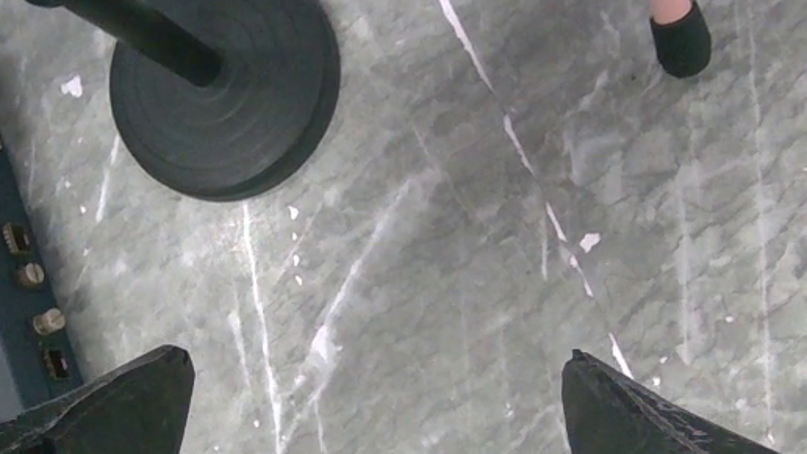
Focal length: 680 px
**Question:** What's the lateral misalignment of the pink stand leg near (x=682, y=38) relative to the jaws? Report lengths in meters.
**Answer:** Right by 0.107 m

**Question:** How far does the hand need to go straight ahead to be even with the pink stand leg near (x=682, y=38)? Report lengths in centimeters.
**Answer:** About 14.5 cm

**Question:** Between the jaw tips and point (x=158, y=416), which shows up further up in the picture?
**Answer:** The jaw tips

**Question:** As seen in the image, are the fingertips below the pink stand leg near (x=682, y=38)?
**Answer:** Yes

